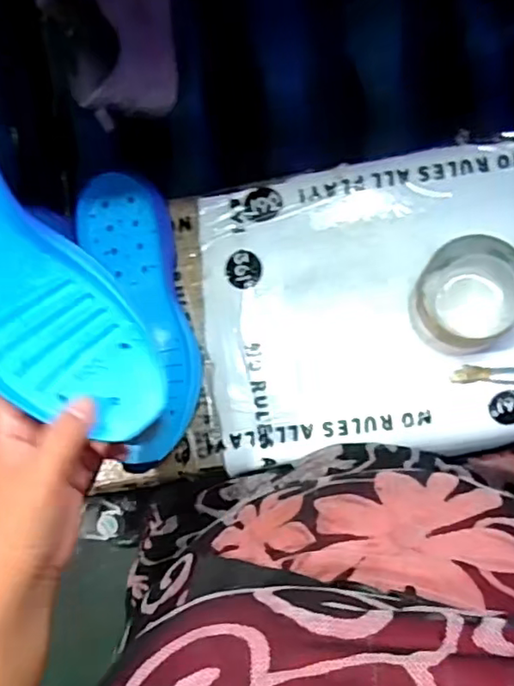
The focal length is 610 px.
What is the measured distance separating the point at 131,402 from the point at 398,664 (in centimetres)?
22.2

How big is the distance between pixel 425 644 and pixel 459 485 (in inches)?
6.86

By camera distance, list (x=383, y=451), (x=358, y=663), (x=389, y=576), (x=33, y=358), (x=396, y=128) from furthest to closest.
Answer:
1. (x=396, y=128)
2. (x=383, y=451)
3. (x=33, y=358)
4. (x=389, y=576)
5. (x=358, y=663)

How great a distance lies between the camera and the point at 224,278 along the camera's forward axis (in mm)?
543

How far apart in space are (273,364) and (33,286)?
227mm

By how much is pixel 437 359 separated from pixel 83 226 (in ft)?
1.05

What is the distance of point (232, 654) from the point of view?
0.22m

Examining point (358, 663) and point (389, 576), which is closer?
point (358, 663)

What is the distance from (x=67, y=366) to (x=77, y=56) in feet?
1.14

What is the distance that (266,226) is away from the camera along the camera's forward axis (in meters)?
0.55

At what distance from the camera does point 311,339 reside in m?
0.53

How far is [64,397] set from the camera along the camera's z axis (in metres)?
0.36

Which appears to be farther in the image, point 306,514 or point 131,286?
point 131,286

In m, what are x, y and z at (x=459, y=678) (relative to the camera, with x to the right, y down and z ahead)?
(0.076, 0.126, 0.209)

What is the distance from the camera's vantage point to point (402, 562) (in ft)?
1.02

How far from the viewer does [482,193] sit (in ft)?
1.76

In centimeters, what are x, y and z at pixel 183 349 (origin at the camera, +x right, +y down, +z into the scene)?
(-6.2, 0.8, 52.3)

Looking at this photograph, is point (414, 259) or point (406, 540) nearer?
point (406, 540)

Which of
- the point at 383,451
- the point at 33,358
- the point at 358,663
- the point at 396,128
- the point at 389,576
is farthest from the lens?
the point at 396,128

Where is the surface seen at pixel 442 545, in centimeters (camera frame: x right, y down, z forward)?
(10.5, 11.4, 32.5)

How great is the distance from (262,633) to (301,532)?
13.0cm

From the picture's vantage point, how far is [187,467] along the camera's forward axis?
20.56 inches

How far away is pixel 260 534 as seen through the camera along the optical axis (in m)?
0.37
